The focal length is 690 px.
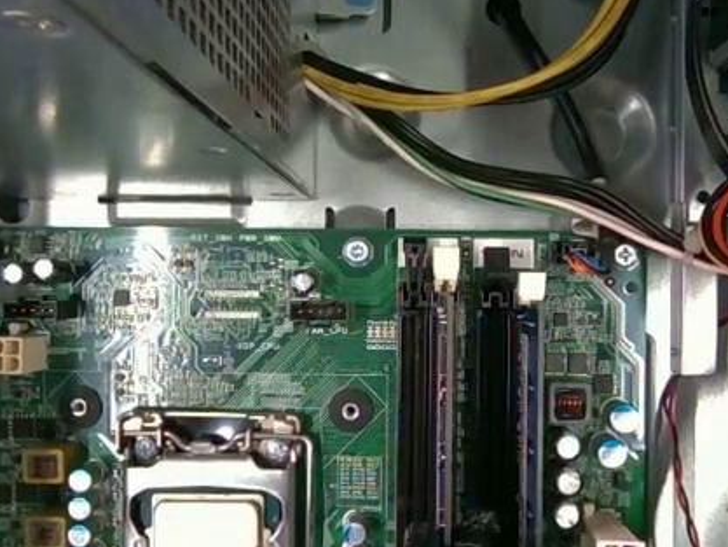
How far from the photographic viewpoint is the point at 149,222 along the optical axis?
199mm

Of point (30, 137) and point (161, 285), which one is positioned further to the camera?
point (161, 285)

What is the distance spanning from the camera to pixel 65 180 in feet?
0.563

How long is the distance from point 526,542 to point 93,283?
0.440 ft

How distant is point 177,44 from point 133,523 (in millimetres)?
145

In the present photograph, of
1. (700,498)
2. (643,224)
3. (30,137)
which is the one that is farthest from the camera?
(700,498)

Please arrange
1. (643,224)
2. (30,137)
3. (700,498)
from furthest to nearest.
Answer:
(700,498) → (643,224) → (30,137)

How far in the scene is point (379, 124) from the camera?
0.179 m

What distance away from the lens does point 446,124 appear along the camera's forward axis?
0.199 m

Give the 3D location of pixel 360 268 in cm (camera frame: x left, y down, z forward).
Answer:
(0.1, -0.1, 19.0)

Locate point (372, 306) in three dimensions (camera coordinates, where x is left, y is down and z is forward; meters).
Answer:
(-0.003, 0.009, 0.190)

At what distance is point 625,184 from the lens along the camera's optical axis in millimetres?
196

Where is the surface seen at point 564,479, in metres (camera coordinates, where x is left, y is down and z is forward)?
(-0.052, 0.053, 0.174)

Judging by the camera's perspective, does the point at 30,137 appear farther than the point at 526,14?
No

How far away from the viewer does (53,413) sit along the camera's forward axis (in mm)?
195

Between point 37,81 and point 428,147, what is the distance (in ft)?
0.365

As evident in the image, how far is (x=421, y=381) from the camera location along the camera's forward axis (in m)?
0.171

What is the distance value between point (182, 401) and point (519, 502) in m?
0.094

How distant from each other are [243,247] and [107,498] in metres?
0.078

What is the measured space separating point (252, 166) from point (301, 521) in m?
0.098

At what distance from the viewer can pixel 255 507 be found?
7.30 inches

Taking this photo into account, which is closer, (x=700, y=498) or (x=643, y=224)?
(x=643, y=224)

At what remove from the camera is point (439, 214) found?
198 millimetres
